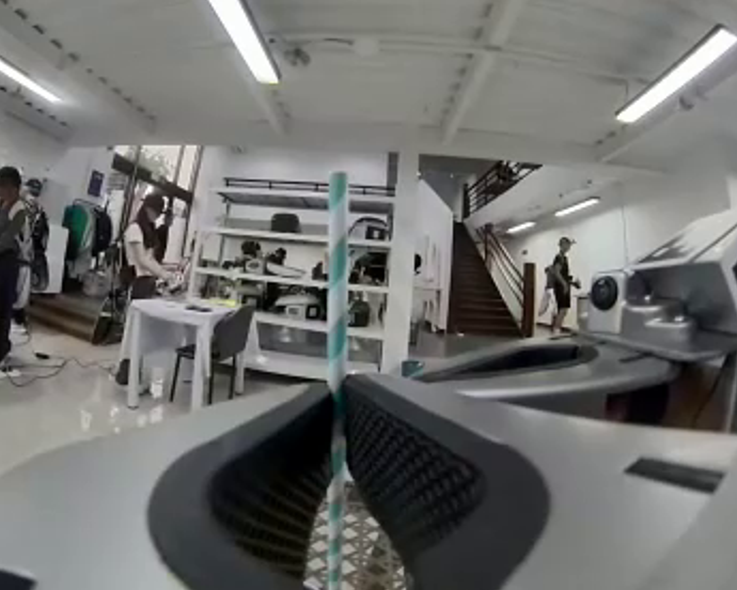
What is the distance between the camera and pixel [231, 137] (m)? Leave out the unit. -> 2.89
If I'm looking through this camera, how far away is pixel [238, 24] (m)? Leave out the unit. -> 1.20
How much farther into the scene does pixel [406, 261] lie than pixel [116, 276] (m)? Leave out the unit. -> 1.27
Report the depth value at pixel [154, 289]. In m, please. Leave out the unit. -> 1.86
Checking: how far is pixel [116, 276] from pixel [210, 261] (m)? Leave out the unit. -> 1.10
Give the depth of pixel [35, 120] relative to the camera. In m, please. Leave out the unit. -> 2.08
Estimate how far from the lens pixel [210, 261] is. In m, please. Leave out the unit. -> 2.82
